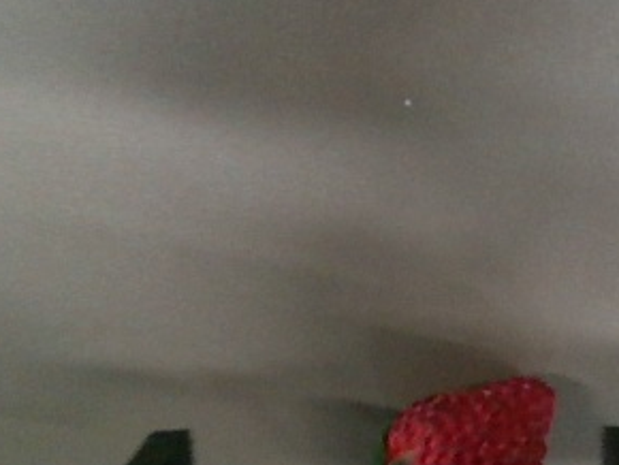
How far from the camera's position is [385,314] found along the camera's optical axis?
16.9cm

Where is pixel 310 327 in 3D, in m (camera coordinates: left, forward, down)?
(-0.001, 0.174, 0.019)

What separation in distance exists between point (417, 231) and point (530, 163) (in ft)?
0.085

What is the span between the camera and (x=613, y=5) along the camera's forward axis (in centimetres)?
13.6

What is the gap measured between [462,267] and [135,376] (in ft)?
0.245

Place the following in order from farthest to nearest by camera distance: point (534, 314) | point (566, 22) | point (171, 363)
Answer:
point (171, 363) → point (534, 314) → point (566, 22)

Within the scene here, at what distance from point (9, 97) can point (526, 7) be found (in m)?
0.100

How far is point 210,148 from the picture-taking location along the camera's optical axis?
16.3 cm

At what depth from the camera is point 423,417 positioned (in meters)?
0.161

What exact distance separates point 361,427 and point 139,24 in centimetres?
9.4

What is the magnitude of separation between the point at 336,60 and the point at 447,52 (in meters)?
0.021

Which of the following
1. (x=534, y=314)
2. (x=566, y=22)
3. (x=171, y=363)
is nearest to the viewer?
(x=566, y=22)

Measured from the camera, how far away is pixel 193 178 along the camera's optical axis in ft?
0.546

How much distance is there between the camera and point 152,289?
0.178m

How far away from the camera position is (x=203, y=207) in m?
0.168

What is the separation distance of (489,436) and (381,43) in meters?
0.076

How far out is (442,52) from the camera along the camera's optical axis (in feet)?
0.480

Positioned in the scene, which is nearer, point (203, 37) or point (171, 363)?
point (203, 37)

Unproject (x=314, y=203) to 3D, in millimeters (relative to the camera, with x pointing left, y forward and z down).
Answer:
(-1, 163, -6)

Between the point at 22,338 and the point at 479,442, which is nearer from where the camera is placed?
the point at 479,442

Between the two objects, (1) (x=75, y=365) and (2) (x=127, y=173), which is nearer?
(2) (x=127, y=173)

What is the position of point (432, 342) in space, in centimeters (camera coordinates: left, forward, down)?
(-2.5, 17.0, 2.2)

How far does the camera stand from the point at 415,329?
169 millimetres
